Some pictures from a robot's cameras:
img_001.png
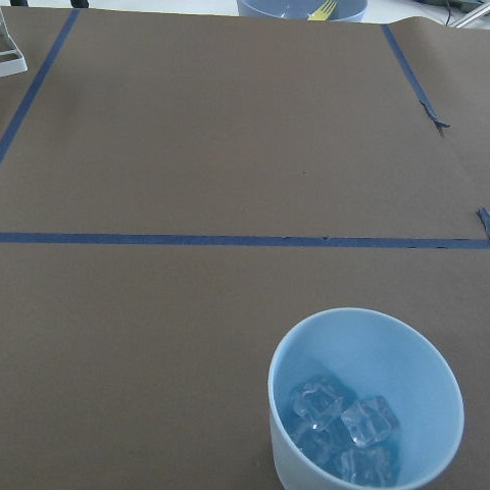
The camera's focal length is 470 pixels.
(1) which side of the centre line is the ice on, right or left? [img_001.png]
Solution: Right
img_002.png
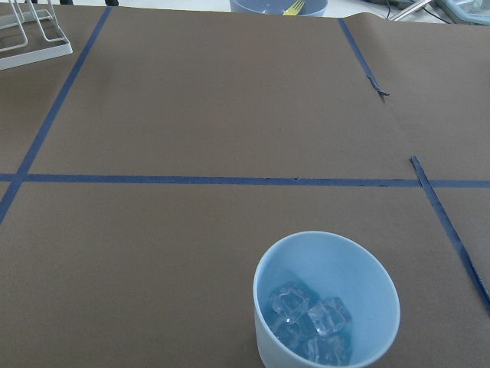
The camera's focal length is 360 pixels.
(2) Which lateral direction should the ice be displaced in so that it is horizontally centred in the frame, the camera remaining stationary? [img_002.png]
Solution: Left
